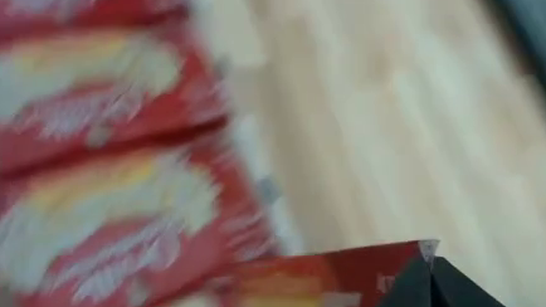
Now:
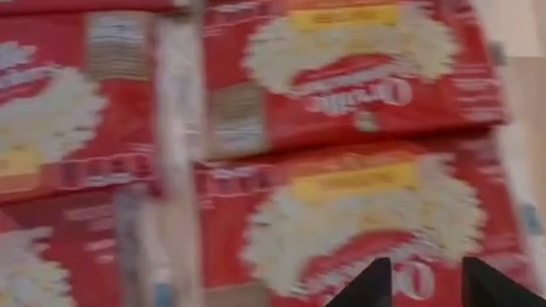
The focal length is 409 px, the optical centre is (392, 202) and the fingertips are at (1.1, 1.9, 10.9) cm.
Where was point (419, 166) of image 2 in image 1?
[153, 164]
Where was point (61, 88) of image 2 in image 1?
out of view
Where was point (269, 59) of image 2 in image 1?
out of view
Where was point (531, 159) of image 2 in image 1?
[266, 142]
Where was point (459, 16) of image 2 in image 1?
[181, 44]
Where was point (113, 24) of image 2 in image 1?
out of view
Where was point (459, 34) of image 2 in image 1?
[181, 58]
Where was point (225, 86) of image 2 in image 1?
out of view
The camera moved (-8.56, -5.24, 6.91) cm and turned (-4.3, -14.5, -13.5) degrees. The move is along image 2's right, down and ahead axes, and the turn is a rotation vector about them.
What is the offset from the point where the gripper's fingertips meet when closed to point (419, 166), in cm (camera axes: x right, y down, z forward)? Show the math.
In image 1: (153, 164)
Lens distortion: small
With the camera's turn undone = (153, 164) rotated by (4.3, 14.5, 13.5) degrees = (290, 100)
Shift in x = 290 - 419 = -129 px
Pixels from centre = 290 - 392 = -102 px
Depth = (focal length * move right - pixels from centre * move ahead) / shift = (409 * (-8.56) - (-102) * 6.91) / (-129) = (-3501.04 - (-704.82)) / (-129) = -2796.22 / (-129) = 21.7 cm
Right of the camera = (x - centre x) * depth / focal length = (419 - 392) * 21.7 / 409 = 1.4 cm
Down from the camera = (y - centre y) * depth / focal length = (166 - 202) * 21.7 / 409 = -1.9 cm
From the fingertips = (right, down, depth) - fingertips = (1.4, -1.9, 21.7) - (1.1, 1.9, 10.9) = (0.3, -3.8, 10.8) cm
Would closing now pinch that exact spot? no
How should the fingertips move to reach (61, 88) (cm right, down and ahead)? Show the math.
In image 1: out of view, so can't triangulate
Estimated depth ~ 19.9 cm
Right of the camera ~ -16.4 cm
Down from the camera ~ -5.6 cm
From the fingertips = (right, down, depth) - fingertips = (-16.4, -5.6, 19.9) - (1.1, 1.9, 10.9) = (-17.5, -7.5, 9.0) cm
Would closing now pinch that exact spot? no
